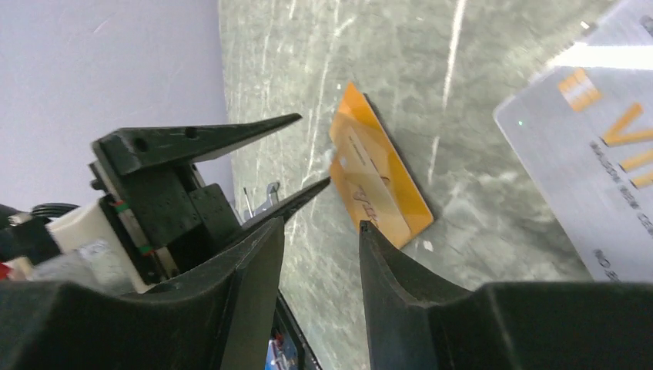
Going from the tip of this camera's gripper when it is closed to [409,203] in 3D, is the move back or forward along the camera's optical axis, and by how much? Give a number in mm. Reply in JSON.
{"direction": "forward", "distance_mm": 41}

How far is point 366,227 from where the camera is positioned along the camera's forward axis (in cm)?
13.0

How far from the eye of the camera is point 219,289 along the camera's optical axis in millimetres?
71

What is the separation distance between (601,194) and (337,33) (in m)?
0.18

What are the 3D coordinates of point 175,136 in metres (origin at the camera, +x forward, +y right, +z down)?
(0.184, -0.087, -0.026)

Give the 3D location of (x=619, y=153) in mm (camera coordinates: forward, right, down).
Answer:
(98, 85, -9)

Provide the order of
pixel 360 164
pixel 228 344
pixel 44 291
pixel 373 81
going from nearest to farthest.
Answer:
pixel 44 291 → pixel 228 344 → pixel 373 81 → pixel 360 164

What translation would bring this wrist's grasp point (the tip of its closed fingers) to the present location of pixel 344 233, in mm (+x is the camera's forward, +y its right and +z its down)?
(125, 16, 22)

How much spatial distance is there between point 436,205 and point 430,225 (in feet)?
0.04

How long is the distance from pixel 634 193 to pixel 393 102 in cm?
12.0

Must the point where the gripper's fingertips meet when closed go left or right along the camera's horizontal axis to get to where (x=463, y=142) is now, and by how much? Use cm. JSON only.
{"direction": "right", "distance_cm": 6.6}

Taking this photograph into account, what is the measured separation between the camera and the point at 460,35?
14.4 cm

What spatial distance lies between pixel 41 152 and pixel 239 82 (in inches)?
13.59

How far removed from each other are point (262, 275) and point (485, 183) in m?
0.10

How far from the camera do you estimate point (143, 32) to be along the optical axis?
1.737 ft

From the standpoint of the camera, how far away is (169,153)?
17.7cm

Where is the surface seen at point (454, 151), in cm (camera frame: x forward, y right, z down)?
(15.8, 5.8, -1.5)

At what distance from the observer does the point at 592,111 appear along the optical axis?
10.2 centimetres

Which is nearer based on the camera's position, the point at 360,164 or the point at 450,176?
the point at 450,176

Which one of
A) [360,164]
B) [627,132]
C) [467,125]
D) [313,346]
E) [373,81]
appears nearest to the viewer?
[627,132]

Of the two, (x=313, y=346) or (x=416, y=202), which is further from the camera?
(x=313, y=346)

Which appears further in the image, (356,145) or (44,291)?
(356,145)

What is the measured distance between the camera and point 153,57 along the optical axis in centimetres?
55.0

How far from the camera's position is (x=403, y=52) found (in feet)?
0.58

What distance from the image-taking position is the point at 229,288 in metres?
0.07

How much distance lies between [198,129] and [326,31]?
118 mm

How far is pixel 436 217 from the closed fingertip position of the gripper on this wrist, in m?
0.07
